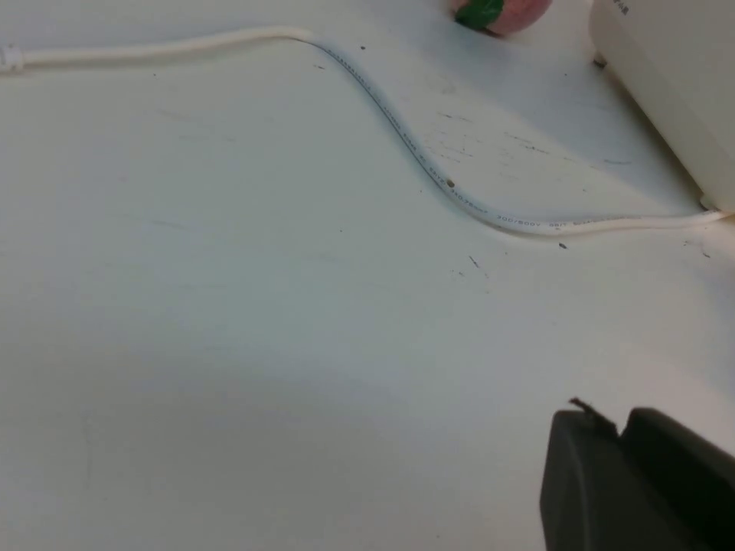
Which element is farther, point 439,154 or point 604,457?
point 439,154

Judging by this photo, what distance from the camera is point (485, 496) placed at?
0.234 m

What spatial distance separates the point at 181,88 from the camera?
0.331 metres

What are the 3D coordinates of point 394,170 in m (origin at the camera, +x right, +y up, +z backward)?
(0.014, 0.053, -0.349)

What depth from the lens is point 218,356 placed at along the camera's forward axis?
0.232 meters

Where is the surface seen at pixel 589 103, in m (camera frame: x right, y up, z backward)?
(0.154, 0.120, -0.493)

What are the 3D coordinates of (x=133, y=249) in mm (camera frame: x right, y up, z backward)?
(-86, 9, -251)

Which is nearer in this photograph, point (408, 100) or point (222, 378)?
point (222, 378)

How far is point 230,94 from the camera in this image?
34.2 centimetres

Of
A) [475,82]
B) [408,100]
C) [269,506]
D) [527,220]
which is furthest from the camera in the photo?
[475,82]

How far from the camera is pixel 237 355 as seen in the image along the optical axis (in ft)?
0.772

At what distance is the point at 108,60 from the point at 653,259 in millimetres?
295

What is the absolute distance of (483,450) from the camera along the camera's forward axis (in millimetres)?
247

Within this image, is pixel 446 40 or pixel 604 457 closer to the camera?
pixel 604 457

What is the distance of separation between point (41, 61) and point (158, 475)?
0.205 metres

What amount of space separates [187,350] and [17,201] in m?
0.085

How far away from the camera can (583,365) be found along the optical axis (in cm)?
29.7

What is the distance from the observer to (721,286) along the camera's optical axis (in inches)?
15.14

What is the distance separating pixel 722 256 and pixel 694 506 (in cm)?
35.8

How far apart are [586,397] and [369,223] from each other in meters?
0.118

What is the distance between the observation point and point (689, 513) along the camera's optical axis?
0.090 metres

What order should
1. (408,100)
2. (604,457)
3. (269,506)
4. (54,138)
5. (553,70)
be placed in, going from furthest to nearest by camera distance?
(553,70) → (408,100) → (54,138) → (269,506) → (604,457)
